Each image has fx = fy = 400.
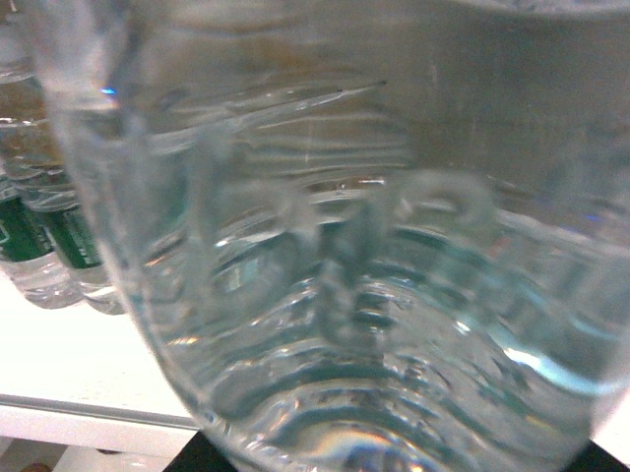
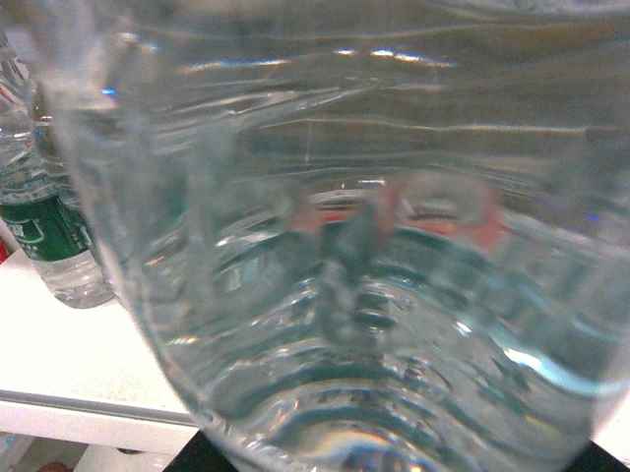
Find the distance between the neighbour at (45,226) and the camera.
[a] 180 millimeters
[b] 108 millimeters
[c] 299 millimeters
c
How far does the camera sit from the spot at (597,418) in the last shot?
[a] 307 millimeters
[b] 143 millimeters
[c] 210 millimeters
c
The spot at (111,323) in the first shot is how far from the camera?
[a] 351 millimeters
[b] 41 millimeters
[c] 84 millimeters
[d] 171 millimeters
a
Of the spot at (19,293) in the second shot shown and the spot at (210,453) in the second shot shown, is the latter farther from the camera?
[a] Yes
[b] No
b
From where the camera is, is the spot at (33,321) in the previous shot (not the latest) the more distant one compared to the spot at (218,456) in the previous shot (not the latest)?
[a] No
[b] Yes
b
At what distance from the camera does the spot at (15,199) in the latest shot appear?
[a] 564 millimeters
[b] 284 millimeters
b
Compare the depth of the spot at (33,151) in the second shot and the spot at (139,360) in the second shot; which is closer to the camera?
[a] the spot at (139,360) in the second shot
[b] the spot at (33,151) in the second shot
b
